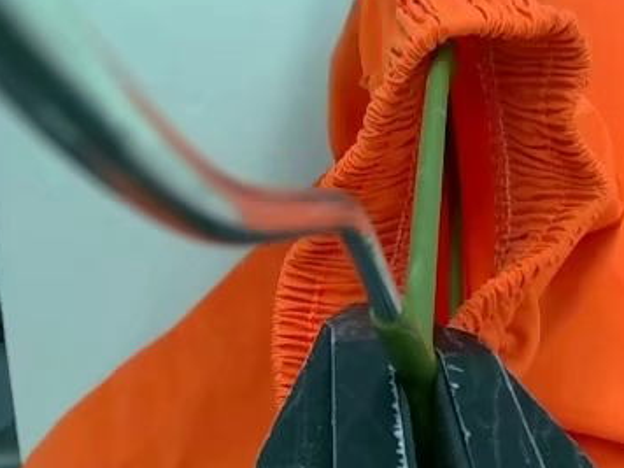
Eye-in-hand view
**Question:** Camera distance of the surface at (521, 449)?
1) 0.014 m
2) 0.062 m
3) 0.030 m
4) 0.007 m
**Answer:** 2)

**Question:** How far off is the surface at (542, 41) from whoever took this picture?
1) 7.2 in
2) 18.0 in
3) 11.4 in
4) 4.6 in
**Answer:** 4)

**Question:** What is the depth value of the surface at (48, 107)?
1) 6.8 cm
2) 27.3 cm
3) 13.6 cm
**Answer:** 1)

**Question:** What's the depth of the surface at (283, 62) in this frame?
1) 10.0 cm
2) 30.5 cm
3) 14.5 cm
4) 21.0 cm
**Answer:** 2)

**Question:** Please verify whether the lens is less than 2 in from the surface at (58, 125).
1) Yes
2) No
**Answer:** 2)

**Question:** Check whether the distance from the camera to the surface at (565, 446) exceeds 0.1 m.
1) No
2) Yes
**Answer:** 1)

